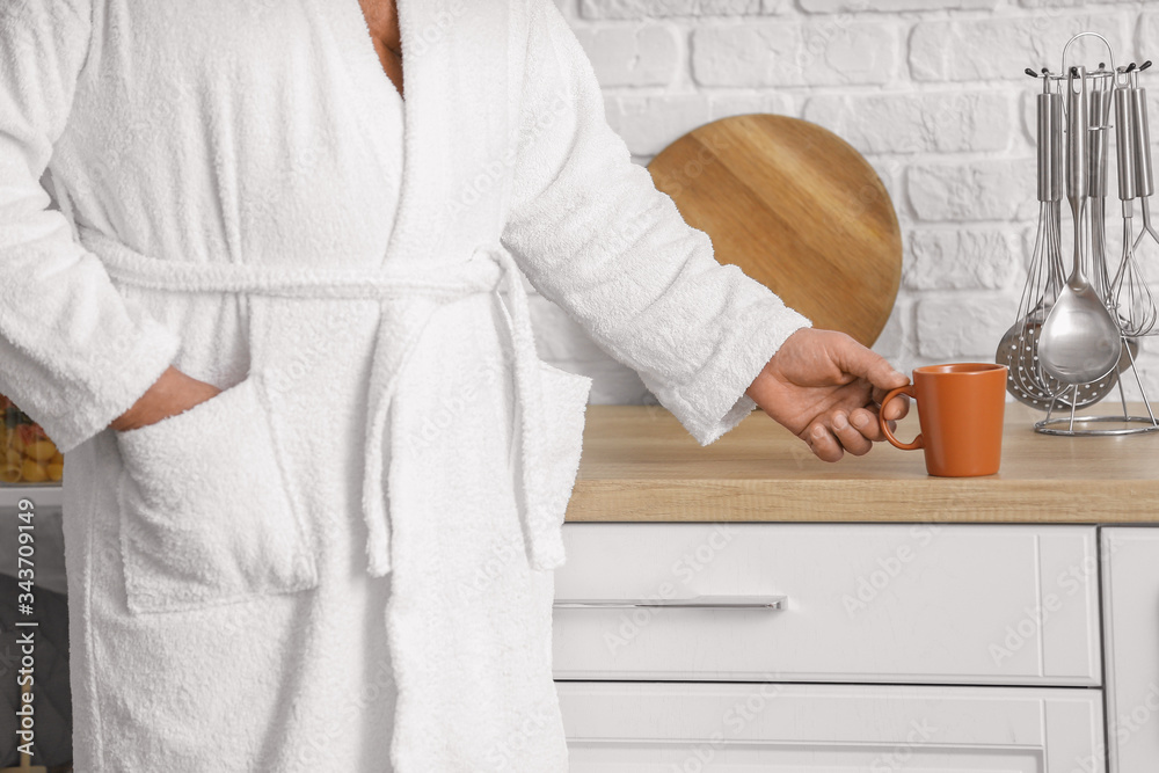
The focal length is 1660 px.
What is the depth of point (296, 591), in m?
1.265
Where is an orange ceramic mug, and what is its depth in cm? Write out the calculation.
Position in the image: (956, 417)
Edge pixels: (954, 363), (959, 476)
Size in the image = √((959 - 954)² + (476 - 363)²) = 113 px
True size ≈ 10.1 cm
Distance from the camera = focal length · true size / size in the image = 1660 · 10.1 / 113 = 148.4 cm
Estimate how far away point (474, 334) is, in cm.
132.9
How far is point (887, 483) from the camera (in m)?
1.467
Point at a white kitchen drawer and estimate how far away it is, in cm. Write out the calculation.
Position in the image: (832, 602)
Edge pixels: (559, 602), (1096, 606)
Size in the image = √((1096 - 559)² + (606 - 602)²) = 537 px
True size ≈ 48.5 cm
Distance from the camera = focal length · true size / size in the image = 1660 · 48.5 / 537 = 149.9 cm
